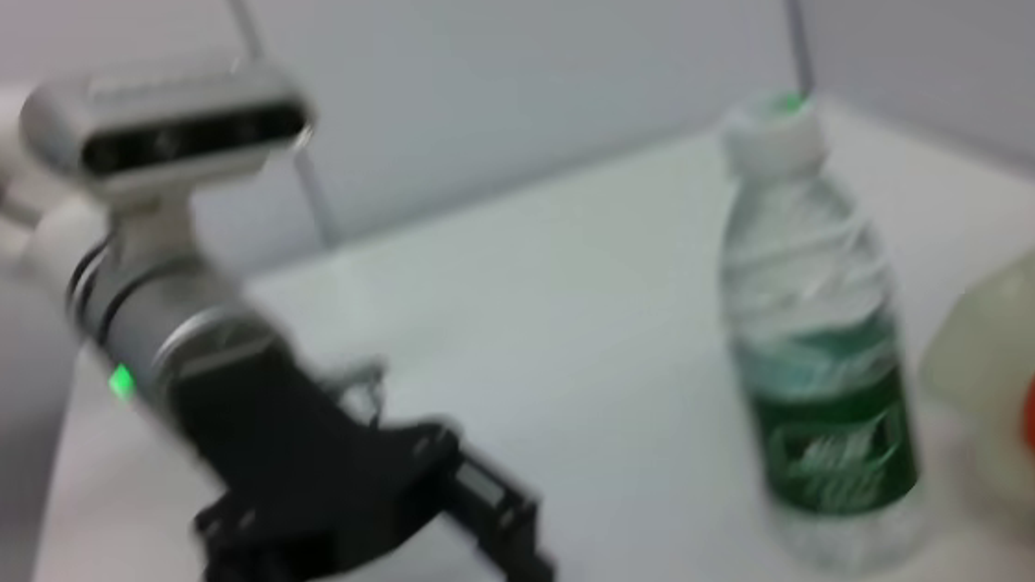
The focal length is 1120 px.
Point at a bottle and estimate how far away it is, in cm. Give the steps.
Location: (806, 278)
Edge pixels: (729, 347), (896, 323)
Apparent size = √((896 - 729)² + (347 - 323)²) = 169 px
Physical size ≈ 5.6 cm
Distance = focal length × physical size / apparent size = 1120 × 5.6 / 169 = 37.1 cm
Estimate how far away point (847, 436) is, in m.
0.383
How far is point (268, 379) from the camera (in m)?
0.383
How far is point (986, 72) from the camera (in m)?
0.694
